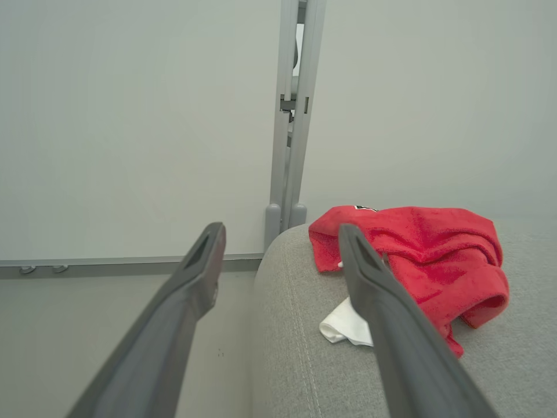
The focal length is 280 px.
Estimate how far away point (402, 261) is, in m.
0.251
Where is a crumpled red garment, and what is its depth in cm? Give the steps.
Position in the image: (423, 255)
Endpoints: (339, 206), (505, 308)
Span in pixels = √((505 − 339)² + (308 − 206)²) = 195 px
True span ≈ 17.2 cm
Depth = focal length × true span ÷ span in pixels = 280 × 17.2 ÷ 195 = 24.7 cm
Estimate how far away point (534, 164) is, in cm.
74.1
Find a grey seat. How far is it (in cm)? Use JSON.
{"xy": [539, 336], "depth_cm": 24.9}
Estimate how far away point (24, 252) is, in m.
0.678
